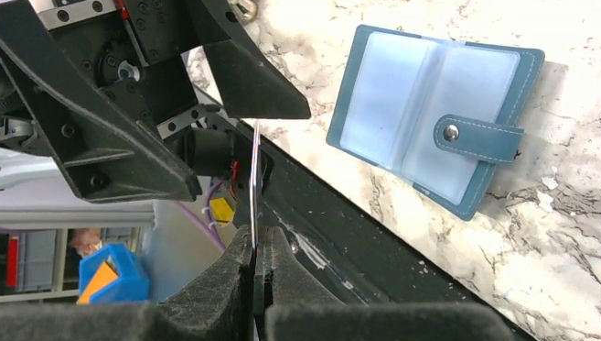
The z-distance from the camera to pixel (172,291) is 702 mm.
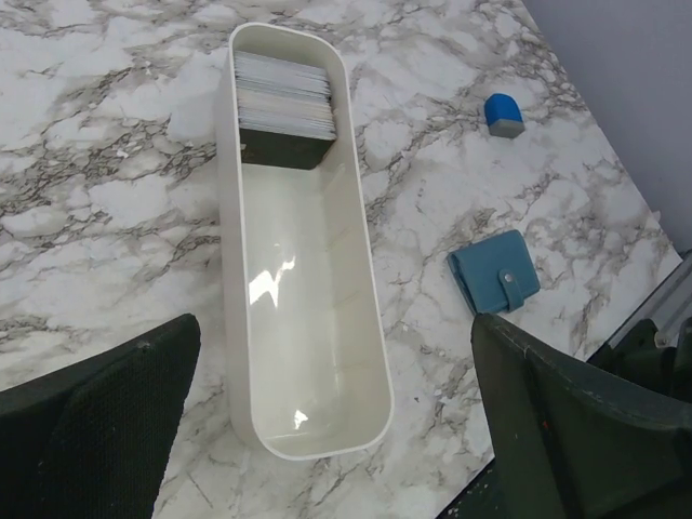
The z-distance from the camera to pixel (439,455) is 419 mm.
